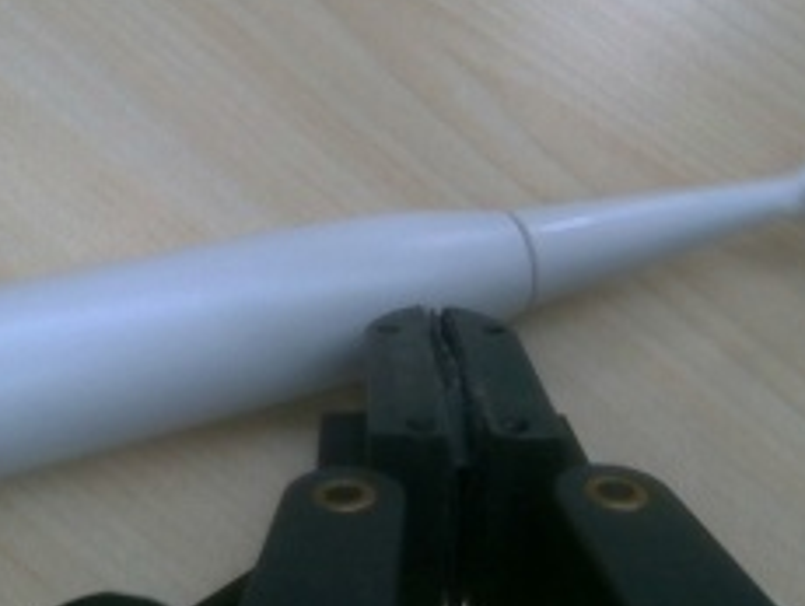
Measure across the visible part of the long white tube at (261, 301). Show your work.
Actual size ~ 2.2 cm
Endpoints: (245, 238), (286, 397)
Size in pixels = sqrt((286 - 245)**2 + (397 - 238)**2) = 164 px
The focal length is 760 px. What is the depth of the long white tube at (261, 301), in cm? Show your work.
Depth = focal length * actual size / size in pixels = 760 * 2.2 / 164 = 10.2 cm
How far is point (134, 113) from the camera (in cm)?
13.8
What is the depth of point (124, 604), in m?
0.060
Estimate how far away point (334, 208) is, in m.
0.137
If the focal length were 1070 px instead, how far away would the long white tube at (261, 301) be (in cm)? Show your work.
Depth = focal length * actual size / size in pixels = 1070 * 2.2 / 164 = 14.4 cm
